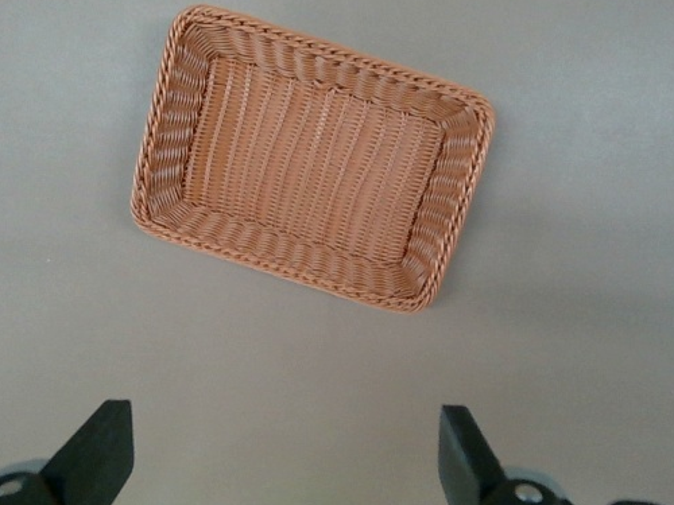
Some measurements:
| point (437, 272) z distance from camera | 0.56 m |
| more remote of point (604, 10) and point (388, 416) | Point (388, 416) |
| depth at point (31, 309) | 0.64 m |
| point (423, 66) depth | 0.58 m |
| viewer distance to point (622, 212) | 0.62 m |
